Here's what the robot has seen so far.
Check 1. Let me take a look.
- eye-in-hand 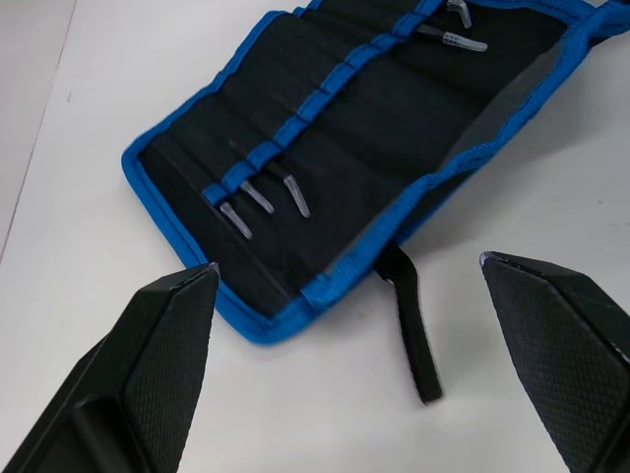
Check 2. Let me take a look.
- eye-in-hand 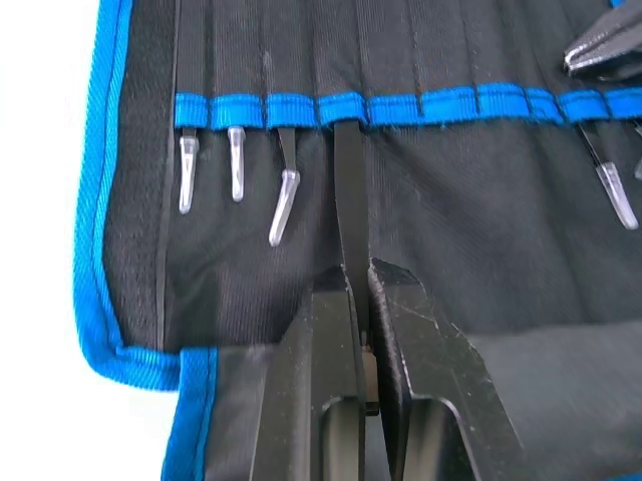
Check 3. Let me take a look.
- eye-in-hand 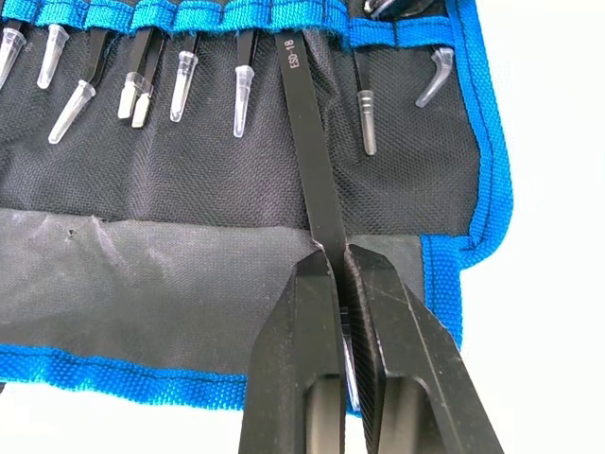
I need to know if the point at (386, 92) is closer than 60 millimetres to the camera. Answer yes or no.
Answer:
No.
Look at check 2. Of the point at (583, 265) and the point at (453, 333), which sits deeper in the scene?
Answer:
The point at (583, 265).
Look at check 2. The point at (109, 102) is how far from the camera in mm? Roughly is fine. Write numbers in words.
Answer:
One hundred fourteen millimetres.
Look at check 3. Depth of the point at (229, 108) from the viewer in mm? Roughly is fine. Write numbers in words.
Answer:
One hundred twenty-three millimetres.
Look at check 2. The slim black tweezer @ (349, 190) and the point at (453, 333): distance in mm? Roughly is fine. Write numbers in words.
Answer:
Fifty-one millimetres.
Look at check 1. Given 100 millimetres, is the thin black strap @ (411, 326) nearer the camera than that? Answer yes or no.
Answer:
No.
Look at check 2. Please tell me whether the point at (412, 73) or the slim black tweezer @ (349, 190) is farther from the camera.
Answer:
The point at (412, 73).
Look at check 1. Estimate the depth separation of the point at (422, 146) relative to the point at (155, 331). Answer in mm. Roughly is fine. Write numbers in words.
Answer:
One hundred six millimetres.
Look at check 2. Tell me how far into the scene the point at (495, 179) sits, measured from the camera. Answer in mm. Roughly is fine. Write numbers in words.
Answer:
One hundred twenty-three millimetres.
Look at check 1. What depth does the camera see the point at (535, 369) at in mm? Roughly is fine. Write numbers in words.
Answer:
Seventy-nine millimetres.
